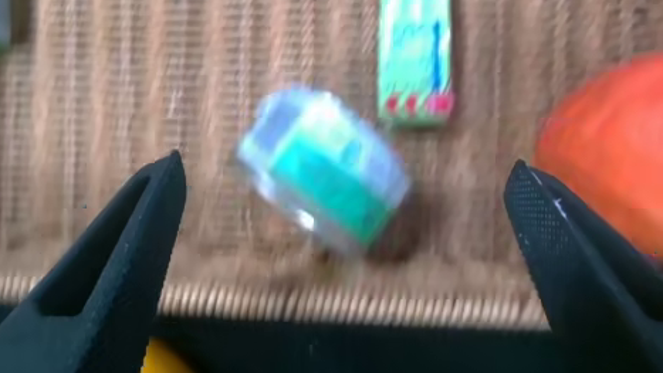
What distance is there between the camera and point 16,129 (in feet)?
0.717

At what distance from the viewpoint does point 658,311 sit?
85 mm

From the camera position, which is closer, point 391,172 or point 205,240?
point 391,172

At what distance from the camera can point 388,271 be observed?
0.201 m

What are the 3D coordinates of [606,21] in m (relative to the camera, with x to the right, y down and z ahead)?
(0.121, -0.073, 0.209)

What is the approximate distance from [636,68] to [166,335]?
0.219m

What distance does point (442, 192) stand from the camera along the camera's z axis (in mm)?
211

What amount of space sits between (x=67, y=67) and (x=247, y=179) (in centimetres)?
10.4

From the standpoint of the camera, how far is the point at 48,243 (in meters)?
0.216

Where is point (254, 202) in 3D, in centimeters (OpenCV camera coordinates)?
(-3.6, 0.7, 21.4)

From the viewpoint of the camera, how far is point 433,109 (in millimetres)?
193

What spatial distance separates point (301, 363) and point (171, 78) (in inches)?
5.85

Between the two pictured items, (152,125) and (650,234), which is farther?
(152,125)

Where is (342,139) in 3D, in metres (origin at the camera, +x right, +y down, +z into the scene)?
(0.004, -0.015, 0.153)

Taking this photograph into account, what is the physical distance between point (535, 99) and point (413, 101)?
60 mm

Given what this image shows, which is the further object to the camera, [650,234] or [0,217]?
[0,217]

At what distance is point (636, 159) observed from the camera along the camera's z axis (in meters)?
0.143

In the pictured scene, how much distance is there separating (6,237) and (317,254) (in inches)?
5.99

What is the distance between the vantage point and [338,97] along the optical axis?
0.214 m

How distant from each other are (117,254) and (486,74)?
0.177 m

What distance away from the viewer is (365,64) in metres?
0.214
